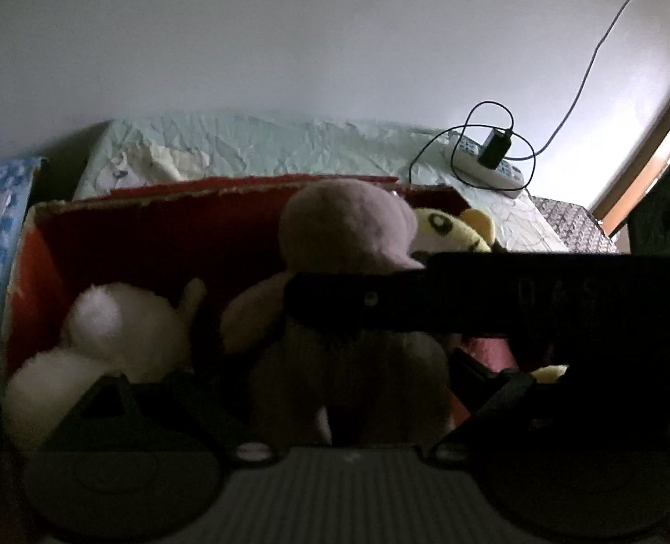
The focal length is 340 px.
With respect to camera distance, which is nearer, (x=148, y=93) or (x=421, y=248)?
(x=421, y=248)

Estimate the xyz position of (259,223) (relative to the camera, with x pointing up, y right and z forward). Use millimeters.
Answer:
(29, -45, 197)

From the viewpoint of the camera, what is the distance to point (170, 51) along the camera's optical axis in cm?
36.3

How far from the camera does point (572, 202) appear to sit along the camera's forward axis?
1.05m

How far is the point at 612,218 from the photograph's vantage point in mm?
1164

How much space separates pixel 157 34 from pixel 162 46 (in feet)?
0.07

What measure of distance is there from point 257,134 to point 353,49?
0.686 ft

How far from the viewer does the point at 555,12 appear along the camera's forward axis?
0.42 metres

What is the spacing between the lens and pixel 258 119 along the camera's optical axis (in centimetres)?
48.7

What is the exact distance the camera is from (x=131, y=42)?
325 mm

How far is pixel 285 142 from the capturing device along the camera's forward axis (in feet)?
1.51

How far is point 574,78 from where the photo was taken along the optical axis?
1.918 feet

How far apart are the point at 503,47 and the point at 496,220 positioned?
1.202ft

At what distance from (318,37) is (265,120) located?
0.517 feet

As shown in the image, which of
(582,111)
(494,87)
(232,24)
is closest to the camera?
(232,24)

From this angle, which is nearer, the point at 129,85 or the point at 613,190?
the point at 129,85

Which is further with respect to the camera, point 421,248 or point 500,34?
point 500,34

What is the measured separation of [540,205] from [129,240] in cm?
108.5

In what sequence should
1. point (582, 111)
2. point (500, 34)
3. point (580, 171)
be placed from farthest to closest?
point (580, 171) → point (582, 111) → point (500, 34)

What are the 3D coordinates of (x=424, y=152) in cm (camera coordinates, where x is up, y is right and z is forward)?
(21.5, 15.8, 56.4)

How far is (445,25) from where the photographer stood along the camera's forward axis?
444 mm

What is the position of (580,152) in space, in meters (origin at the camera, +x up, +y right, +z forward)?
(0.391, 0.788, 0.829)

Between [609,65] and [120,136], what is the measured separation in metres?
1.12
